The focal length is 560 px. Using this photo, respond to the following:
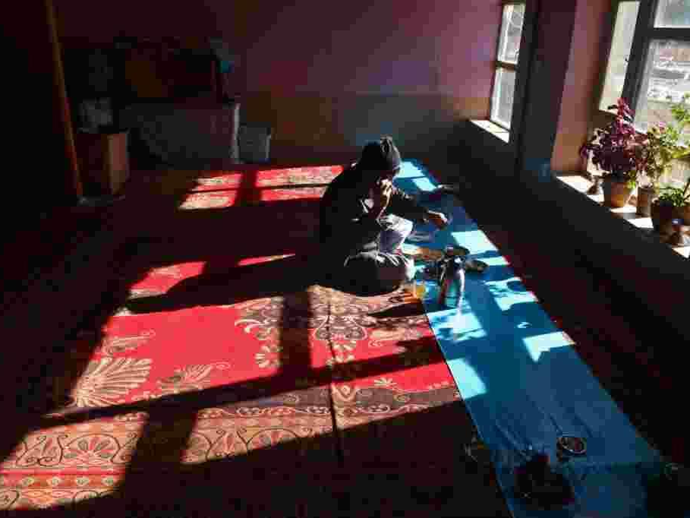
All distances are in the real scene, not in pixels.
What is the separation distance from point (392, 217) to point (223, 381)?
1935 millimetres

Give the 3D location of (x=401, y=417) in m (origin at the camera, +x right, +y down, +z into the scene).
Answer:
(0.28, 0.78, 2.77)

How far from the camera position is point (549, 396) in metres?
2.91

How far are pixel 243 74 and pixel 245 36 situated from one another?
1.63 ft

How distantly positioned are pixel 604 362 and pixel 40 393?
309 cm

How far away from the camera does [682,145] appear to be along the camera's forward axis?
159 inches

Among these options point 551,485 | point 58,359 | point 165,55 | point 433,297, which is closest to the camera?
point 551,485

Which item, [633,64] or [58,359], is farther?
[633,64]

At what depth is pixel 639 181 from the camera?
180 inches

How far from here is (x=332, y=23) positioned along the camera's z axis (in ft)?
25.7

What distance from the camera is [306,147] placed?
8.32 metres

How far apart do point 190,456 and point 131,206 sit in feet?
12.7

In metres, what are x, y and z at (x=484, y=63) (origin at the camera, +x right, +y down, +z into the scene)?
(2.06, -2.88, 8.30)

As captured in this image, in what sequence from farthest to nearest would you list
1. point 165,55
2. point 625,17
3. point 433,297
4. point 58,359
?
point 165,55 > point 625,17 > point 433,297 > point 58,359

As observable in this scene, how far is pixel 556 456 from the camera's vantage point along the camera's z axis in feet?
8.10

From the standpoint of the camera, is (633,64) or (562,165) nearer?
(633,64)

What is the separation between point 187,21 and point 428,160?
12.4 ft

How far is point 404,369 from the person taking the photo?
3.15 m

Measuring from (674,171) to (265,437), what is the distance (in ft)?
11.8

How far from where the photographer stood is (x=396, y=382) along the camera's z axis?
9.97 feet

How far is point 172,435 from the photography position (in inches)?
105

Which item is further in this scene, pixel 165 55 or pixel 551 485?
pixel 165 55

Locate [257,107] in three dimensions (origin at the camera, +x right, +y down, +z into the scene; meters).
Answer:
(-1.23, -2.14, 8.02)
